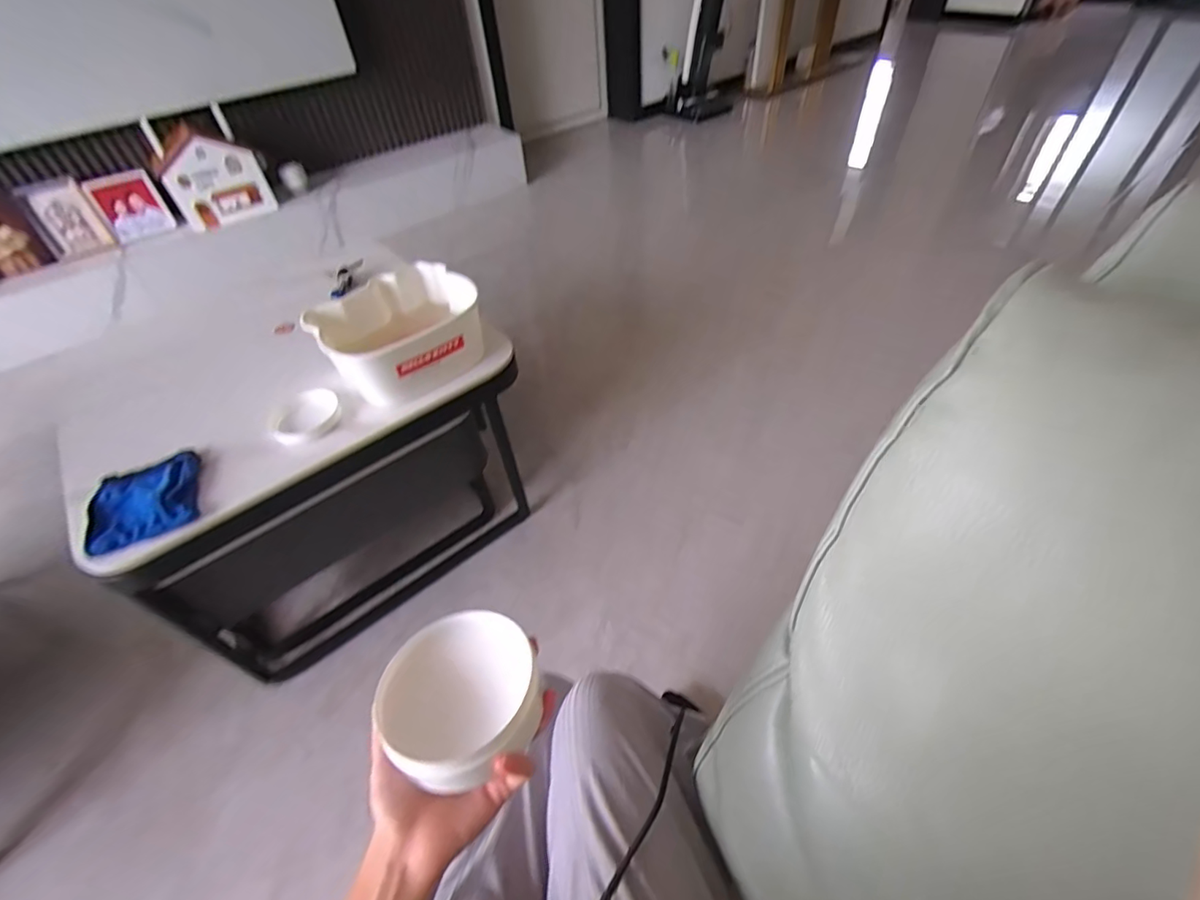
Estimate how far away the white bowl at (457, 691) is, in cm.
34.9
